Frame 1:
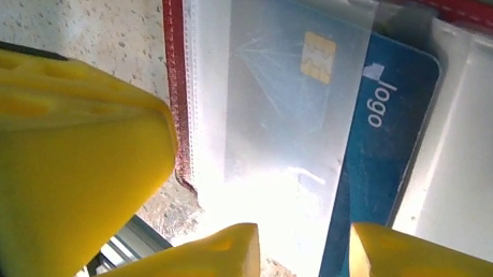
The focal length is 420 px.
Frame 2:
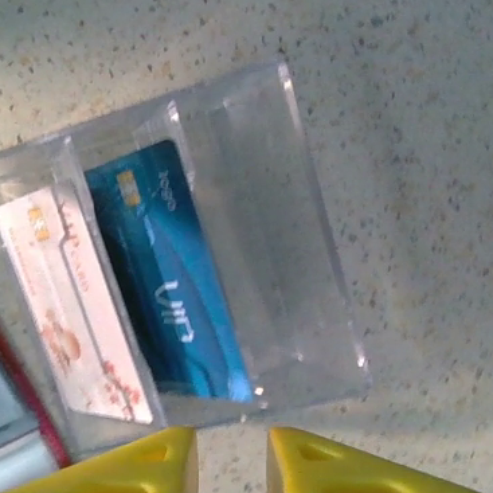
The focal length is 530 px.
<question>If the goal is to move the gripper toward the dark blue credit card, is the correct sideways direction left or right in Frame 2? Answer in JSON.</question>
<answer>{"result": "left"}</answer>
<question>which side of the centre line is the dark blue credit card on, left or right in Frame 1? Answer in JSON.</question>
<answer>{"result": "right"}</answer>
